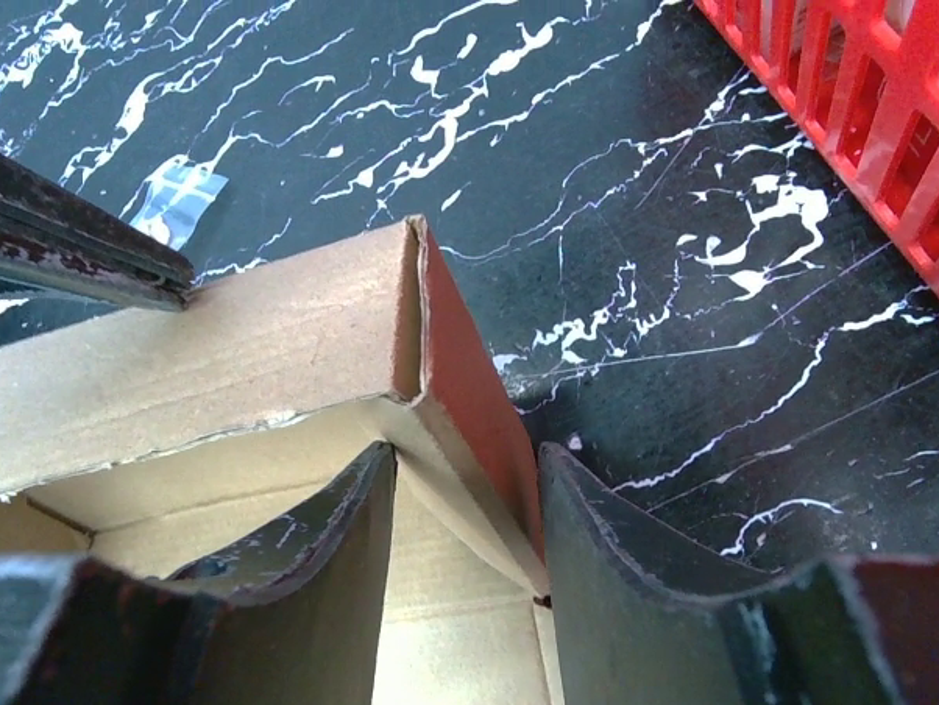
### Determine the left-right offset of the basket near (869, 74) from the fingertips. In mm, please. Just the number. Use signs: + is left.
-94

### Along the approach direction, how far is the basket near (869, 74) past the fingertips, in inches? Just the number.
2.5

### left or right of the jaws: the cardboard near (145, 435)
left

